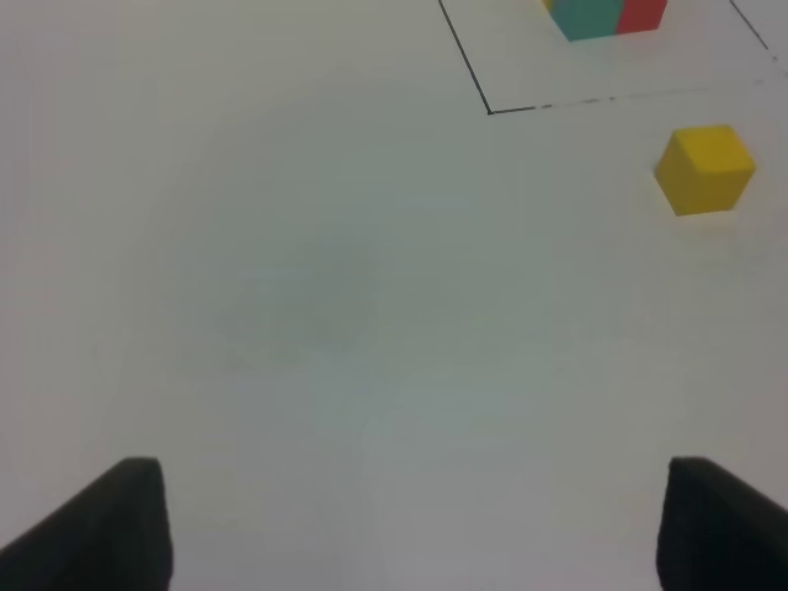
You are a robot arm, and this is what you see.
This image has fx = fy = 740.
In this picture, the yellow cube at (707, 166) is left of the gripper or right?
The answer is right.
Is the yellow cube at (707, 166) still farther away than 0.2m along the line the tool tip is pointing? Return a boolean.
true
